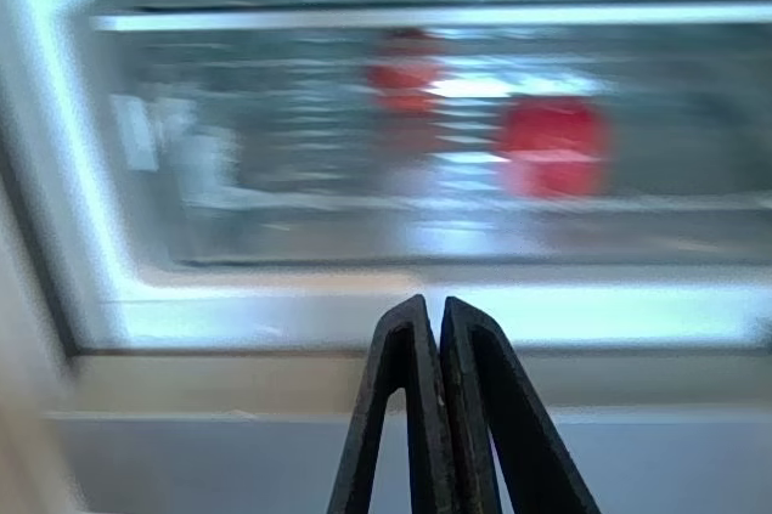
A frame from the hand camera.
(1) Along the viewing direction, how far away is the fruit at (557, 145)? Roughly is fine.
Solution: 51 centimetres from the camera.
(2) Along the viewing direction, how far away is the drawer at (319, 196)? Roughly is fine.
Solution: 52 centimetres from the camera.
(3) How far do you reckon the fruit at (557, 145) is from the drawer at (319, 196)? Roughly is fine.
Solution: The distance is about 16 centimetres.
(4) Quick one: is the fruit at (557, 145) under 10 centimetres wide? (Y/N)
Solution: Y
